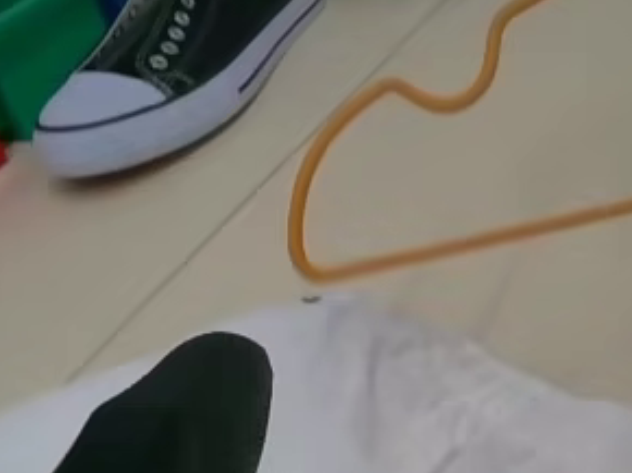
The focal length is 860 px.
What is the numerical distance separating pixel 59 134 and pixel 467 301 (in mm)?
253

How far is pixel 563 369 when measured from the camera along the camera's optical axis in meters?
0.285

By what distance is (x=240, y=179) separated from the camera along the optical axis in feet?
1.527

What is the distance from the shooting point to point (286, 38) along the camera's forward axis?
1.914 feet

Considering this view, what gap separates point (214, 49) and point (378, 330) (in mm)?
289

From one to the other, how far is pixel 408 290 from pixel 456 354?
0.059 meters

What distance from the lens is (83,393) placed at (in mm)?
348

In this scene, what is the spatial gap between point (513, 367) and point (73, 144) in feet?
0.926

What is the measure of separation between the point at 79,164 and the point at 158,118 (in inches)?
1.85

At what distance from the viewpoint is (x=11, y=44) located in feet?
1.827

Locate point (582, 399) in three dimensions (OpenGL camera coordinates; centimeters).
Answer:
(8.7, -5.4, -27.0)

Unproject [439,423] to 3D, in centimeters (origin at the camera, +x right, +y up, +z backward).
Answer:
(3.8, -5.9, -26.4)

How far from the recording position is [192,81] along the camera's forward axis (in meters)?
0.506

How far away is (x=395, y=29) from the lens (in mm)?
569

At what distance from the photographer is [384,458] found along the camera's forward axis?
0.846 ft

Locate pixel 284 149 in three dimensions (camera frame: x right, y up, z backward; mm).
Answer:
(-16, 47, -480)

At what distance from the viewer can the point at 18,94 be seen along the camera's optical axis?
0.568 m
